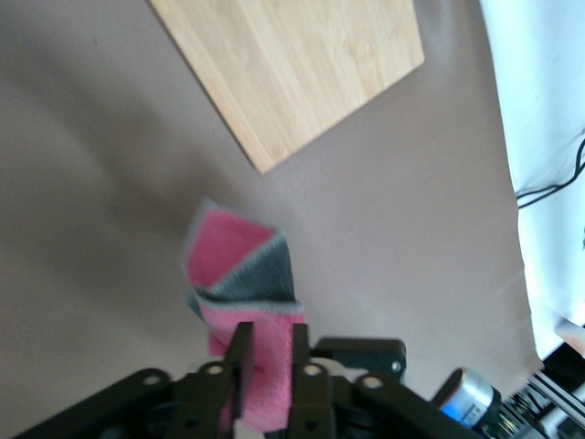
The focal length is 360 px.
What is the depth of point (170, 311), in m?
0.433
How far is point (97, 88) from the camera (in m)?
0.306
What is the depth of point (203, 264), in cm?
18.2
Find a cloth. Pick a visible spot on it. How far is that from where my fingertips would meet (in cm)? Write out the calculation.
Where the fingertips would meet: pixel (273, 357), depth ≈ 16.4 cm
Cloth: pixel (242, 264), depth ≈ 16.3 cm
Ahead = object depth − fingertip depth = 16.3 − 16.4 = -0.1 cm
Right of the fingertips ≈ -1.4 cm
Down from the fingertips ≈ -4.3 cm
Straight-line distance = √(ahead² + right² + down²) = √((-0.1)² + (-1.4)² + (-4.3)²) = 4.5 cm
